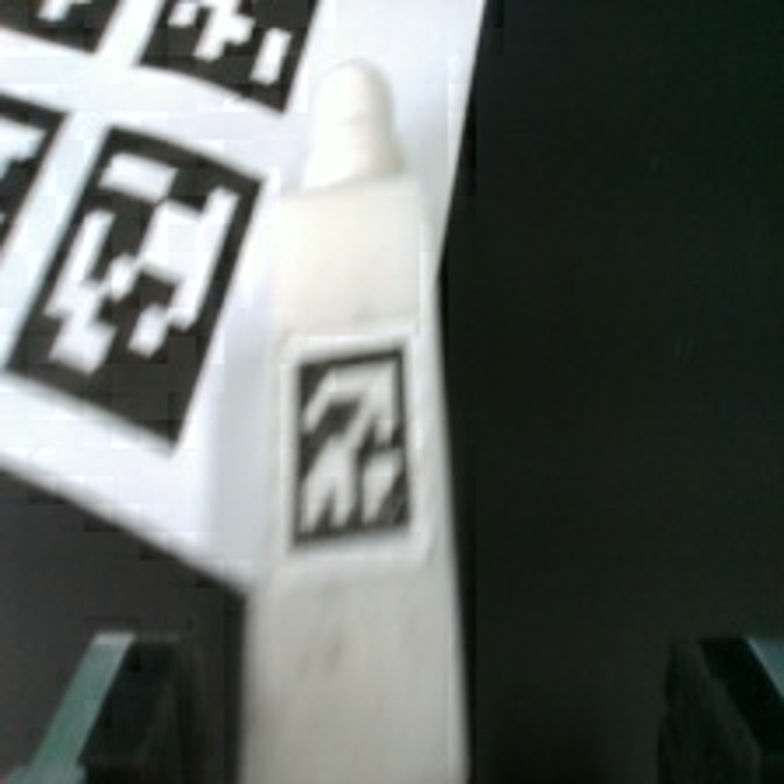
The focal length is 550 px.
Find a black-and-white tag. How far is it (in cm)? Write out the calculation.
Location: (124, 316)
Edges: (62, 248), (218, 311)
Apparent span = √((218 - 62)² + (311 - 248)²) = 168 px
Physical span ≈ 4.5 cm
Distance = focal length × physical span / apparent span = 550 × 4.5 / 168 = 14.7 cm
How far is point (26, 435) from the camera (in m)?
0.128
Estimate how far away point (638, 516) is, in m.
0.119
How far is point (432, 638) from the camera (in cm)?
8.2
